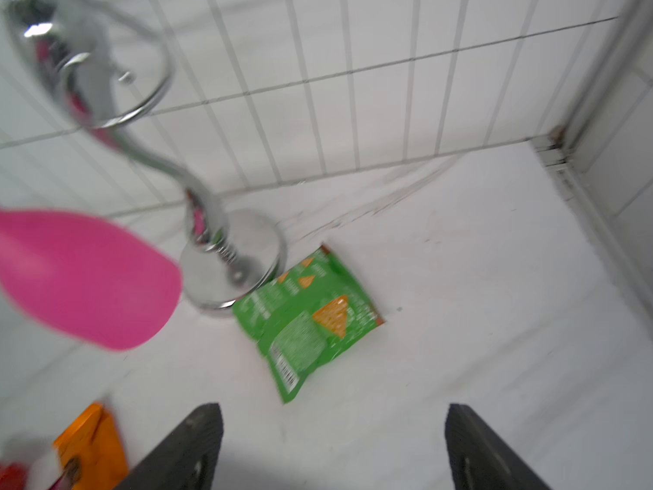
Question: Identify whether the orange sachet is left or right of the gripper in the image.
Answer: Left.

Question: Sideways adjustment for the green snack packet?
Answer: 3.2 cm left.

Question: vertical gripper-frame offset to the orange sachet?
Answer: 21.6 cm down.

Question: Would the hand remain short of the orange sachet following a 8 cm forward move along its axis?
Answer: Yes.

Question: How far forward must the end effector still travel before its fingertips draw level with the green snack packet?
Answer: 18.1 cm.

